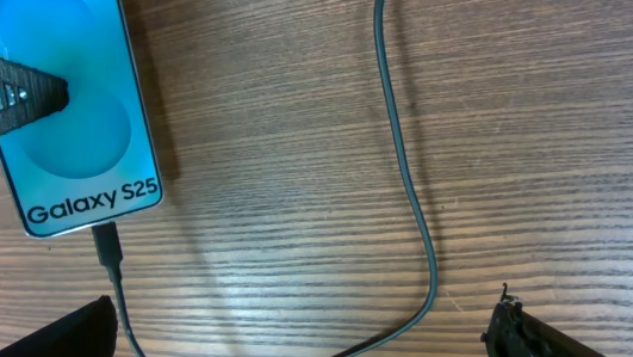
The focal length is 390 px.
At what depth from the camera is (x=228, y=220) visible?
233 millimetres

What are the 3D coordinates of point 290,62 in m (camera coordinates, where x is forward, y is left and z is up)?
(0.193, 0.013, 0.058)

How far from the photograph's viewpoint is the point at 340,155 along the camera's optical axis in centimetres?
20.3

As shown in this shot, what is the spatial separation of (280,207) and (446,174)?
0.09 m

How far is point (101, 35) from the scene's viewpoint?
18.6 centimetres

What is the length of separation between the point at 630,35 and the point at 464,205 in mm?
96

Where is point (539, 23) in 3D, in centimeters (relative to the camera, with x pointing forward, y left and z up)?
(16.4, -9.3, 6.5)

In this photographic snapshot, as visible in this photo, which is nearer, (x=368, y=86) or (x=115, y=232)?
(x=368, y=86)

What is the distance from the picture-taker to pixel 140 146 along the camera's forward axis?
0.667 ft

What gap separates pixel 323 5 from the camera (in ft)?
0.59

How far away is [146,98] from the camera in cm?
21.9

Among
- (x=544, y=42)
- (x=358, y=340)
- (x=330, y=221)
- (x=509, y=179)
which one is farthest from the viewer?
(x=358, y=340)

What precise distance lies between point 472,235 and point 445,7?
110mm

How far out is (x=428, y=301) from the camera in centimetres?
21.7

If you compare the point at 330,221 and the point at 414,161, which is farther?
the point at 330,221

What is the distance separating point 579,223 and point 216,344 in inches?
9.21

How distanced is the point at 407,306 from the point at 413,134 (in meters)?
0.10

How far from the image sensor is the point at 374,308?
229 mm

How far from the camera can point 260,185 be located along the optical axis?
0.22 m

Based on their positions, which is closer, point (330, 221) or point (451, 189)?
point (451, 189)

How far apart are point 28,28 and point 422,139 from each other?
0.20 metres

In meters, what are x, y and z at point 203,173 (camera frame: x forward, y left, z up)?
(0.226, 0.067, 0.003)

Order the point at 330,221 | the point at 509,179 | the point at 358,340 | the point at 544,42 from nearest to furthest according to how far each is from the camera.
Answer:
the point at 544,42 < the point at 509,179 < the point at 330,221 < the point at 358,340
